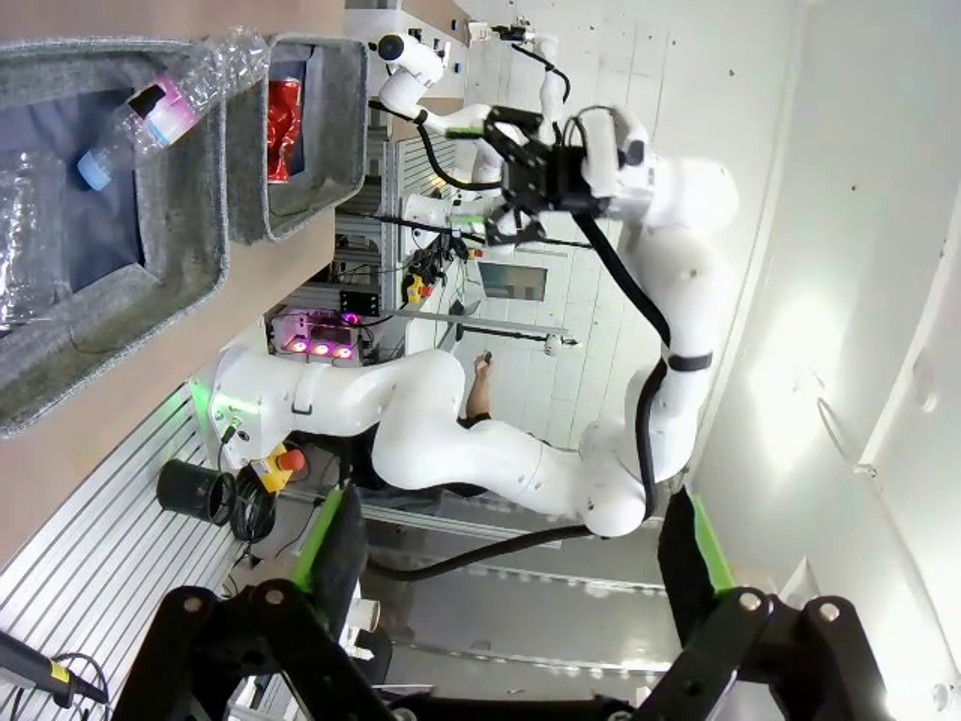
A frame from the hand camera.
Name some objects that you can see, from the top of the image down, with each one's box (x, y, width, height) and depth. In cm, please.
1. clear plastic bottle: [78, 27, 191, 164], 32.2 cm
2. grey felt bin: [227, 35, 141, 210], 66.4 cm
3. grey felt bin: [0, 39, 228, 398], 42.6 cm
4. red foil packet: [267, 78, 35, 105], 53.7 cm
5. red emergency stop button: [276, 449, 30, 23], 96.2 cm
6. black cylindrical cup: [156, 460, 75, 66], 68.9 cm

